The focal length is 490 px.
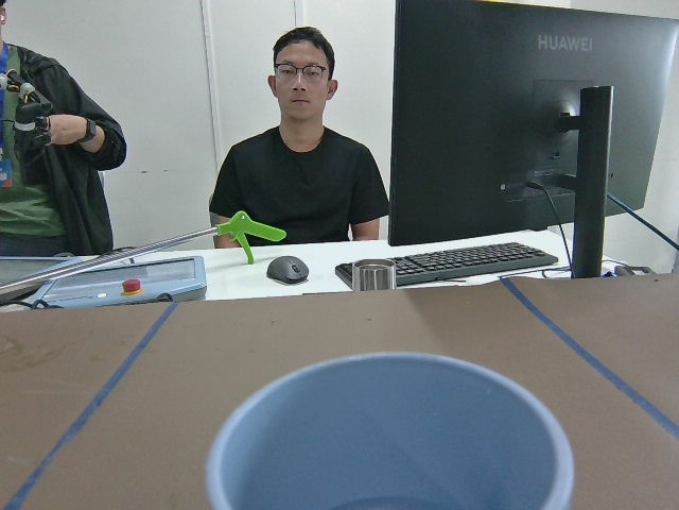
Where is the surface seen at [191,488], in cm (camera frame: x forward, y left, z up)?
(28.2, 8.6, -13.5)

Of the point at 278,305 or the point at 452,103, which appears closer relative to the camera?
the point at 278,305

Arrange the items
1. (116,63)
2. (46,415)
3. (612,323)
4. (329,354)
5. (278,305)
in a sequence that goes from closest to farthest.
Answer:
(46,415)
(329,354)
(612,323)
(278,305)
(116,63)

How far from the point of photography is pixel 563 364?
1.329 feet

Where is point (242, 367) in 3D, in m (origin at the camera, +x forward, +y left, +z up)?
(0.422, 0.085, -0.098)

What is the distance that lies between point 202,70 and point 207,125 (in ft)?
0.824

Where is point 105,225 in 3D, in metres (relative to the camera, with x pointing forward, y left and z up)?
(1.675, 0.803, 0.094)

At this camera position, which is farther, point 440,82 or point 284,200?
point 284,200

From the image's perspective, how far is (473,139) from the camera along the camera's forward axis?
66.1 centimetres

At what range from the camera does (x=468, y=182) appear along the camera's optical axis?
677 mm

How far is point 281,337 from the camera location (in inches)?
18.89

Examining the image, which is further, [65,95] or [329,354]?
[65,95]

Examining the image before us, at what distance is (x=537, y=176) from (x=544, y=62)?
158 mm

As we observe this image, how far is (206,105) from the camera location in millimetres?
2341

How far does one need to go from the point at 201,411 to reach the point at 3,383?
18.8cm

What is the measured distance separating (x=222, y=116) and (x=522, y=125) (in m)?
1.926

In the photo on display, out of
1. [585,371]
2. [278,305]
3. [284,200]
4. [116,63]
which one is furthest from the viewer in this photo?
[116,63]

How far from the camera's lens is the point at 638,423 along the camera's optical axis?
0.325 metres

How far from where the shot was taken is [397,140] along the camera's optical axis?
0.624 meters

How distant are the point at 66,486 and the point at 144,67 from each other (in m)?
2.346

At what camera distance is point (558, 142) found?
2.368 feet

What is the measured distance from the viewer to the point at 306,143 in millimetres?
1352

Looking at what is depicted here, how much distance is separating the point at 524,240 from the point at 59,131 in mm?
1314
